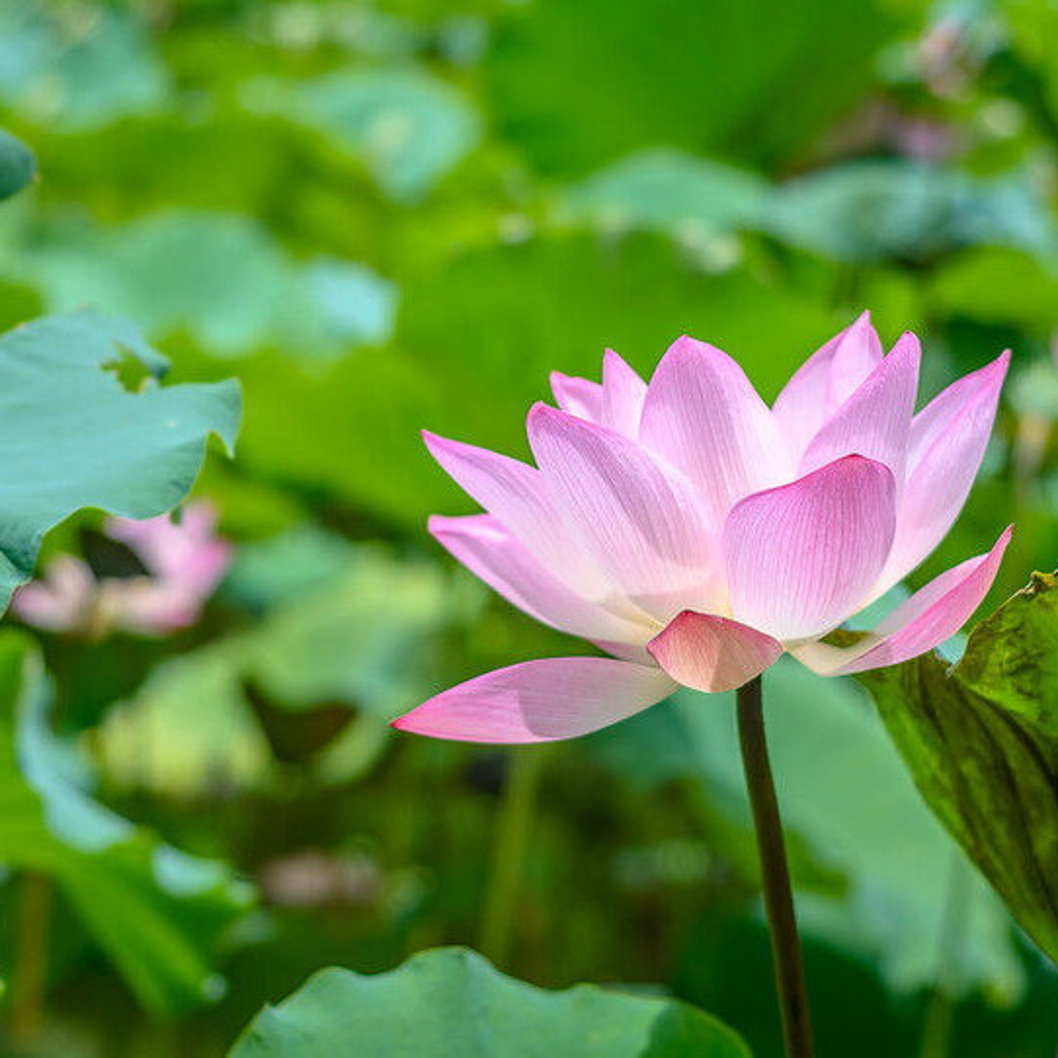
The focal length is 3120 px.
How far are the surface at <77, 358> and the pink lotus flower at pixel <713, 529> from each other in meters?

0.28 m

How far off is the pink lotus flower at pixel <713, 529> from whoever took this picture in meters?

1.04 m

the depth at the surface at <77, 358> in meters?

1.20 m

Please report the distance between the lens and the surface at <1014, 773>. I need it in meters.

1.07 m

